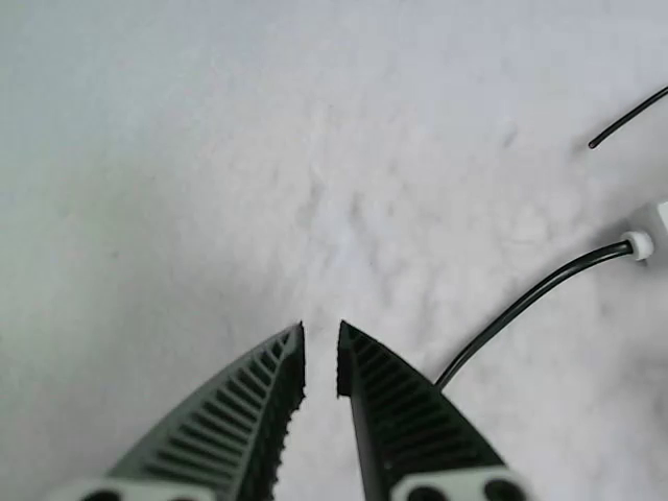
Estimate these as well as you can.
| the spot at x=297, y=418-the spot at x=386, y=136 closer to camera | the spot at x=297, y=418 |
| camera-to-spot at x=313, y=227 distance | 21.1cm |
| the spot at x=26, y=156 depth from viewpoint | 24.5cm |
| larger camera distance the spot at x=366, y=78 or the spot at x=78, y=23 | the spot at x=78, y=23 |
